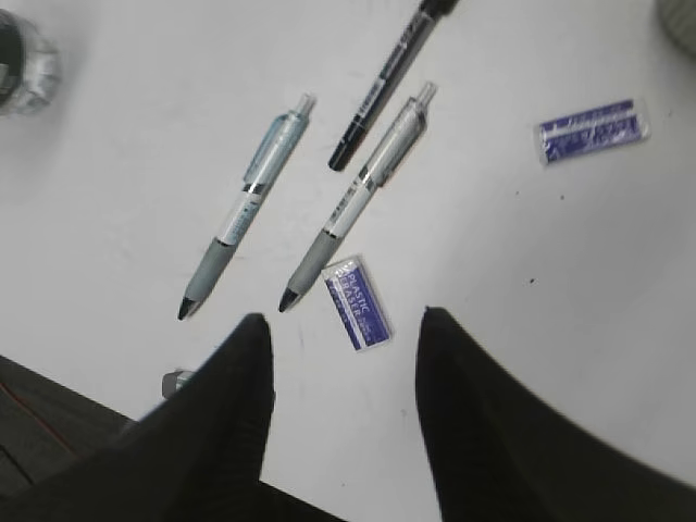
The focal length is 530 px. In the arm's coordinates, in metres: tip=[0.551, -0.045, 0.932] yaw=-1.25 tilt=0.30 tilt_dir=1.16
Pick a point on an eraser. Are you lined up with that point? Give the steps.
Eraser: pixel (346, 280)
Where the gripper would land: (408, 222)
Offset right in the picture ≈ -0.030 m
Offset up in the picture ≈ -0.031 m
Picture right, in the arm's axes = (cos(yaw), sin(yaw)) = (cos(-1.25), sin(-1.25)) = (0.315, -0.949)
Picture up, in the arm's axes = (-sin(yaw), cos(yaw)) = (0.949, 0.315)
Move = offset right × picture right + offset up × picture up = -0.030 × (0.315, -0.949) + (-0.031) × (0.949, 0.315) = (-0.039, 0.019) m
Target = tip + move = (0.551, -0.045) + (-0.039, 0.019) = (0.512, -0.026) m
Length of the move = √((-0.039)² + 0.019²) = 0.043 m
Lined up (within 0.02 m)? 0.043 ≥ 0.02, so no
